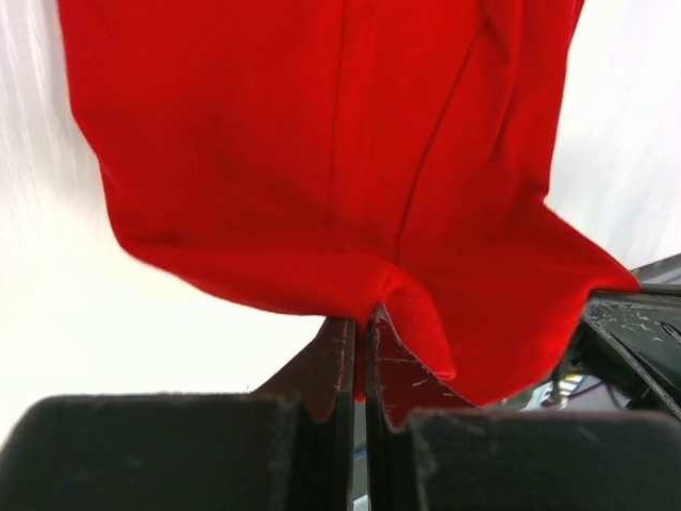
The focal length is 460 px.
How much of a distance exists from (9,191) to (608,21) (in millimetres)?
319

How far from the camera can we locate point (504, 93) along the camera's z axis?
236mm

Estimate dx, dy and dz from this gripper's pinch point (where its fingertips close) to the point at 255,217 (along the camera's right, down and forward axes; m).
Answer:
(-0.041, -0.035, 0.045)

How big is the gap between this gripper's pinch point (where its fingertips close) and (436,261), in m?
0.117

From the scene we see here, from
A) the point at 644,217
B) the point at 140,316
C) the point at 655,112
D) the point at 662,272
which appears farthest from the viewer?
the point at 662,272

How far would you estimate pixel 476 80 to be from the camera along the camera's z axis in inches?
9.05

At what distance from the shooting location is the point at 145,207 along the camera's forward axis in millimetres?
166

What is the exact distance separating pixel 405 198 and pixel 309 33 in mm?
96

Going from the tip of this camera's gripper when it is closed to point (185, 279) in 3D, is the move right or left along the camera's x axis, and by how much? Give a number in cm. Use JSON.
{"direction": "left", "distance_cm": 6.4}

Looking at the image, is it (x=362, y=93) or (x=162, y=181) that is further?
(x=362, y=93)

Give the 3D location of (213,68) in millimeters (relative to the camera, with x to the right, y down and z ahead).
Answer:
(-45, -66, 165)

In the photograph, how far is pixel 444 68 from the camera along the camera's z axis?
0.719 feet

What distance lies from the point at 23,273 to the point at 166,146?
6.7 cm

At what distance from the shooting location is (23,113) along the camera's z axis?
144mm

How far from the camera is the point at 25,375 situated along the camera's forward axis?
7.18 inches

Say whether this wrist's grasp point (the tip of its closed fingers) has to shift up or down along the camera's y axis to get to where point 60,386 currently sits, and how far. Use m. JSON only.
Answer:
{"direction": "down", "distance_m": 0.035}

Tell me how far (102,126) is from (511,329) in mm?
186

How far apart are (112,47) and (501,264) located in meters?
0.202

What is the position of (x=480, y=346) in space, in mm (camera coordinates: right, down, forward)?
(65, 42, 212)

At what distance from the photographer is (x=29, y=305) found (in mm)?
171

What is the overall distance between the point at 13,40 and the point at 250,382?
0.180 m

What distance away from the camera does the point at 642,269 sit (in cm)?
48.5

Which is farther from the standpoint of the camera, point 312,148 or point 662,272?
point 662,272

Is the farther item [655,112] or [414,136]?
[655,112]

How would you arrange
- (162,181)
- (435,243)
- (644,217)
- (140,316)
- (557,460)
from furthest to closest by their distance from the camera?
(644,217)
(435,243)
(140,316)
(162,181)
(557,460)

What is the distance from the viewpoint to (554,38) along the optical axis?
241 millimetres

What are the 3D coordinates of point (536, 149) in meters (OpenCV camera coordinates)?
(0.114, -0.062, 0.262)
